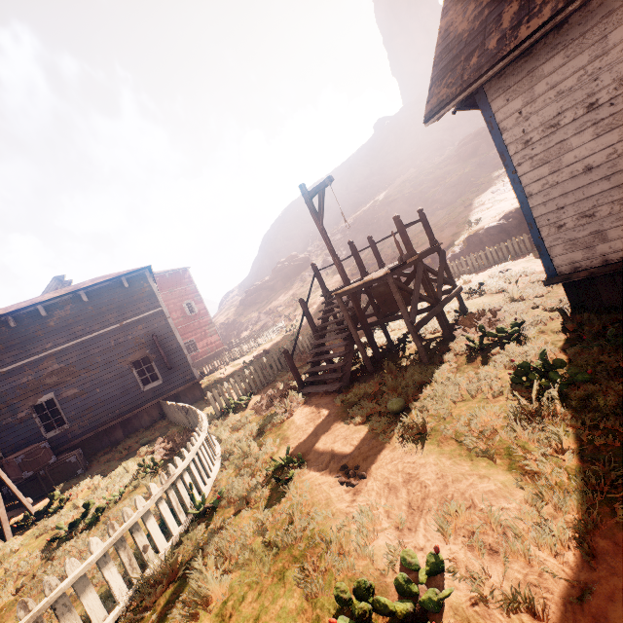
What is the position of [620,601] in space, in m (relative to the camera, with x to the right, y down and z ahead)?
(2.07, 1.94, 2.09)

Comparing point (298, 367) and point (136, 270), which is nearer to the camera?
point (298, 367)

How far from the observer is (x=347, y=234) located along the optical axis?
176 ft

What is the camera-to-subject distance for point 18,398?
13.1 meters

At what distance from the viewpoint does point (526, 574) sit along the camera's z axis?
2459mm

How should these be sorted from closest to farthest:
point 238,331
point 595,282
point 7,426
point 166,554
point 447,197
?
point 166,554 → point 595,282 → point 7,426 → point 447,197 → point 238,331

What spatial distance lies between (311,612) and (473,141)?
49961mm

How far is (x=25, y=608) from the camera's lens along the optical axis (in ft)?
10.9

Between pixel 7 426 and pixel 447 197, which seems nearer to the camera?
pixel 7 426

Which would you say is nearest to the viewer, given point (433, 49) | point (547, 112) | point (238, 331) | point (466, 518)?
point (466, 518)

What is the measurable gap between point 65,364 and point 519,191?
17.5 metres

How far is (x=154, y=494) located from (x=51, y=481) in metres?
10.3

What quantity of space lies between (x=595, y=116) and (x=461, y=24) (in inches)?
149

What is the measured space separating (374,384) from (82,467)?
476 inches

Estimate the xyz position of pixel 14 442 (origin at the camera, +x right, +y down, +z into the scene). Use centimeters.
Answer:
(-1229, 541, 1288)

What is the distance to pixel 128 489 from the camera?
8.13 metres

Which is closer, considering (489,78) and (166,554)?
(166,554)

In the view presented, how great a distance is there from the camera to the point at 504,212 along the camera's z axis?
18672 millimetres

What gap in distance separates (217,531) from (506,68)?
9.12 meters

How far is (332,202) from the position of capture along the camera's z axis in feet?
228

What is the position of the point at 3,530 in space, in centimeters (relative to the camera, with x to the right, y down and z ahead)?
(-838, 595, 848)

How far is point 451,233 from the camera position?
80.3 feet

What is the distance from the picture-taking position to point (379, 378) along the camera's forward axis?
24.7 ft
